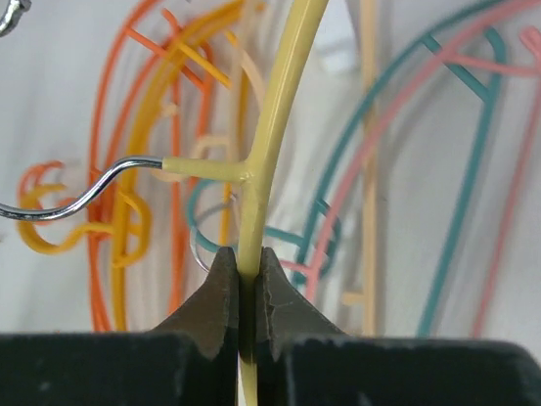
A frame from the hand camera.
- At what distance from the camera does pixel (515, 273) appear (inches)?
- 11.0 inches
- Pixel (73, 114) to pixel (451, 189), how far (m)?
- 0.363 meters
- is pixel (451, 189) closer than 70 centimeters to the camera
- yep
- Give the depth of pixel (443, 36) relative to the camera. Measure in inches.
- 11.7 inches
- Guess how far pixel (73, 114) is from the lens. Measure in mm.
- 428 millimeters
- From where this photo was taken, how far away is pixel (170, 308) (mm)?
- 367 millimeters
